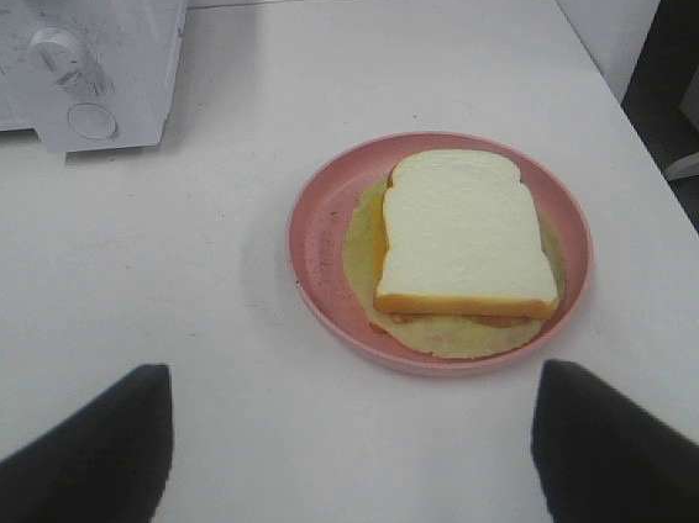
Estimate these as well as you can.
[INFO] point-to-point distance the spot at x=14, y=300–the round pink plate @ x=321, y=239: 22.0cm.
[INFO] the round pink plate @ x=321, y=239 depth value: 45.1cm.
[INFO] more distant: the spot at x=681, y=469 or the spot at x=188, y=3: The spot at x=188, y=3.
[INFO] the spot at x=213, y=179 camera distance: 50.8cm.
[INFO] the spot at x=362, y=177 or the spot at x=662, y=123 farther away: The spot at x=662, y=123.
